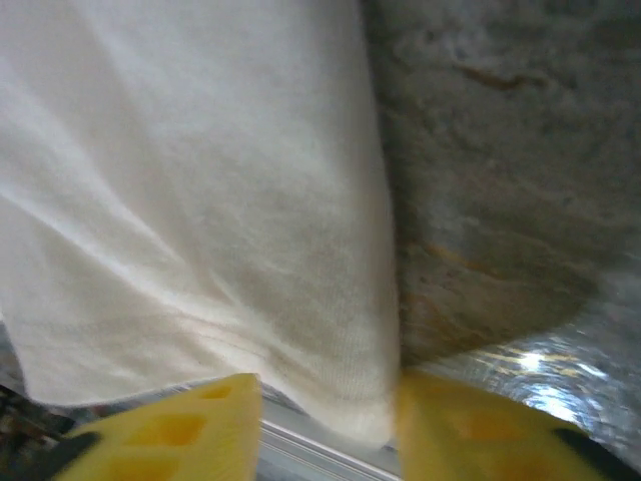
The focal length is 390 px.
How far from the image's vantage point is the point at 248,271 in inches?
2.79

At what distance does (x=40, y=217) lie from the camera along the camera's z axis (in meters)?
0.09

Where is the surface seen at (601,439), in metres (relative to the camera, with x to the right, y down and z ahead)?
(0.057, 0.040, 0.079)

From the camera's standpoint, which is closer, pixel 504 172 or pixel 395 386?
pixel 504 172

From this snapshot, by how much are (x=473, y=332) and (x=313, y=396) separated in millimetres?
39

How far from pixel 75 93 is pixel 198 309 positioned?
4.9 cm

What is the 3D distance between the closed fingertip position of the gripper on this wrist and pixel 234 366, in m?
0.02

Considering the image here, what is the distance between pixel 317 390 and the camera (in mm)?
86

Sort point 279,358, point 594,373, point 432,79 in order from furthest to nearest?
point 279,358 > point 594,373 > point 432,79

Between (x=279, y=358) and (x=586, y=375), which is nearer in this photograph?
(x=586, y=375)

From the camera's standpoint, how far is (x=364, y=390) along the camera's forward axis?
0.08 meters

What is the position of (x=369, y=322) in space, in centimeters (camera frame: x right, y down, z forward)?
(0.8, 1.4, 6.8)

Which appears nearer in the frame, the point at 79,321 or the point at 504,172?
the point at 504,172

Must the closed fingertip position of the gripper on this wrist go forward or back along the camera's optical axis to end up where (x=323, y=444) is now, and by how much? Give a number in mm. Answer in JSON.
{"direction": "forward", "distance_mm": 79}

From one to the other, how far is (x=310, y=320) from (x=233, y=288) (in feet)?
0.05

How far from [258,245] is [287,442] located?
0.16 m

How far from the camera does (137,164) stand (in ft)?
0.22

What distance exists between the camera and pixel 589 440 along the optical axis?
2.38 inches

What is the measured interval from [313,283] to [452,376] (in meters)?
0.04

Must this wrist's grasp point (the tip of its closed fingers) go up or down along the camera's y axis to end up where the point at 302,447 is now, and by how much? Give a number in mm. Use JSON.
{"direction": "down", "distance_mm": 65}

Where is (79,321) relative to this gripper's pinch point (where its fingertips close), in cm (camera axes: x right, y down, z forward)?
(-6.4, -1.5, 0.7)

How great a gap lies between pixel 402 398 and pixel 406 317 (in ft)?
0.07

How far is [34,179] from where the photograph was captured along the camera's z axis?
79 mm

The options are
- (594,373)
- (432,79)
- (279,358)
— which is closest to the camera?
(432,79)

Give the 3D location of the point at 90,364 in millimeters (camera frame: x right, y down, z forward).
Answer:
(-63, 34, 106)

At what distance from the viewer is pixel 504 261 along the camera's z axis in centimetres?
5.5

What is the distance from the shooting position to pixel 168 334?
0.10 metres
